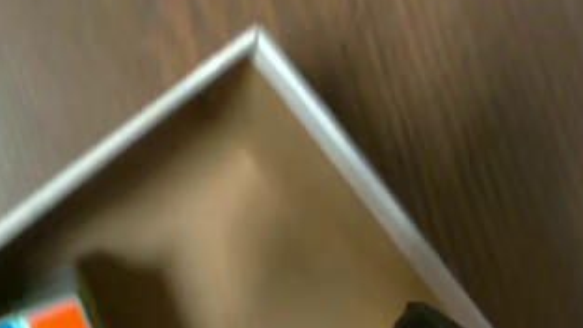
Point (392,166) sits 26.5 centimetres from the camera.
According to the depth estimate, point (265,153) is 24.7 centimetres from the camera.
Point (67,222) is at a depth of 22.4 centimetres.
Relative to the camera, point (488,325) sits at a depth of 27.7 centimetres.
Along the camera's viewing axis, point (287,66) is 24.7 centimetres out.
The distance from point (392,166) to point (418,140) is 1.6 centimetres.
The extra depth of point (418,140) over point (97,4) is 4.3 centimetres.
